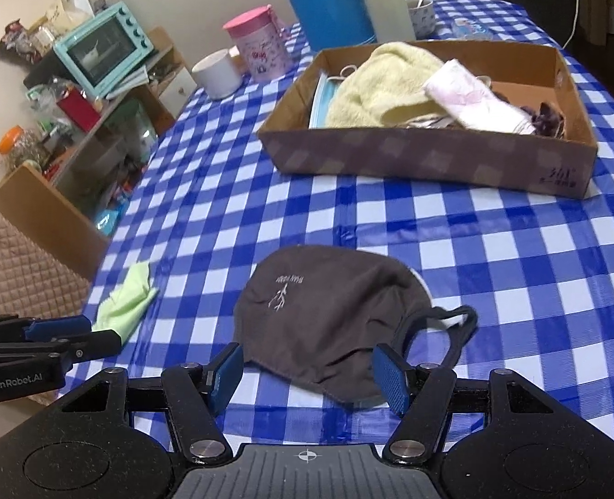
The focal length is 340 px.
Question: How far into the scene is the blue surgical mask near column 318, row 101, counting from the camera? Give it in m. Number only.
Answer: 0.435

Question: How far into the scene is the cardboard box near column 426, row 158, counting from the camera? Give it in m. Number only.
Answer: 0.294

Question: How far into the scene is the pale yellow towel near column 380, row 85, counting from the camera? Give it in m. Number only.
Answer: 0.352

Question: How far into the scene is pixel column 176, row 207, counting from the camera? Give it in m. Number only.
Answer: 0.455

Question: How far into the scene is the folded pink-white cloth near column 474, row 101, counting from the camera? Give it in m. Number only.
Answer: 0.295

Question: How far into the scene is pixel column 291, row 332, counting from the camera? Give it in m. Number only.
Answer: 0.241

